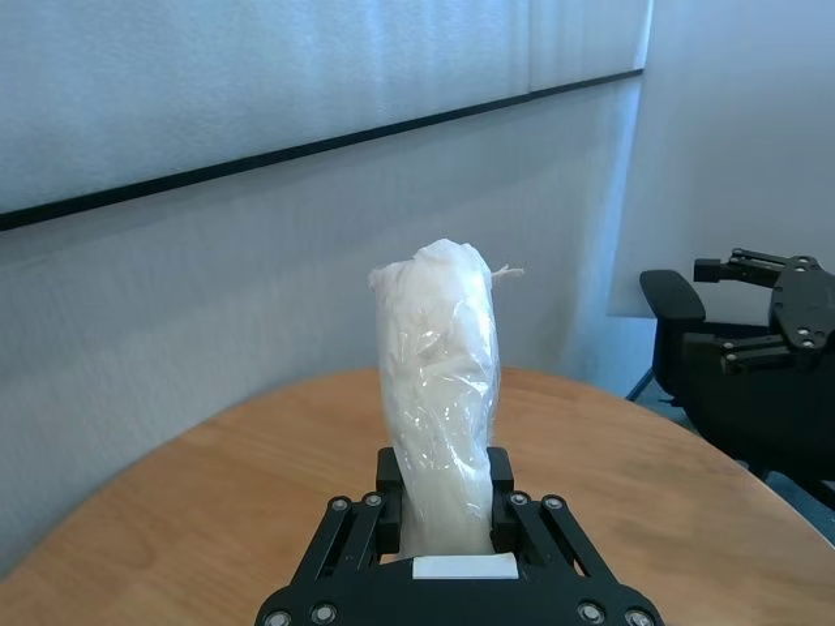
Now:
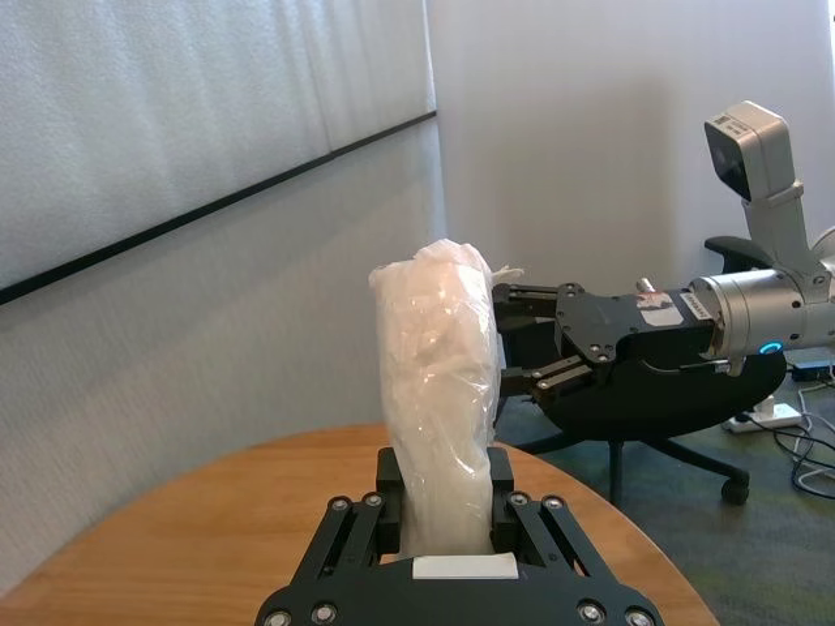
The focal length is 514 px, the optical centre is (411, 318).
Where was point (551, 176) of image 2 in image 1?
[761, 161]
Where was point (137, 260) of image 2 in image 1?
[337, 161]
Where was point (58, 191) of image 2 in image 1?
[290, 79]
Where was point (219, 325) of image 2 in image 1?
[391, 243]
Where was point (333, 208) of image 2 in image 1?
[517, 152]
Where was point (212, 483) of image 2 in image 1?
[362, 385]
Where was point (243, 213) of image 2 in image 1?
[435, 138]
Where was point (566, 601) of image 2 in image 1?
on the gripper
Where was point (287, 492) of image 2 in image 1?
hidden
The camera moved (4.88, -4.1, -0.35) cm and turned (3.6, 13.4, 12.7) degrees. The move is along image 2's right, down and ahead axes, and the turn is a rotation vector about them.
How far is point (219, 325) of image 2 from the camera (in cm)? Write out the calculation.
Same point in image 1: (391, 243)
Lens distortion: small
Corrected for the turn = (391, 243) rotated by (-3.6, -13.4, -12.7) degrees = (256, 293)
Disparity in x = 256 − 219 = 37 px
Pixels from centre = 256 − 411 = -155 px
Depth = (focal length × move right − pixels from centre × move ahead) / disparity = (514 × 4.88 − (-155) × (-0.35)) / 37 = (2508.32 − 54.25) / 37 = 2454.07 / 37 = 66.3 cm
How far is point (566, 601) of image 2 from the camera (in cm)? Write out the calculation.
Same point in image 1: it moves with the camera, so can't triangulate
Estimated depth ≈ 10.0 cm
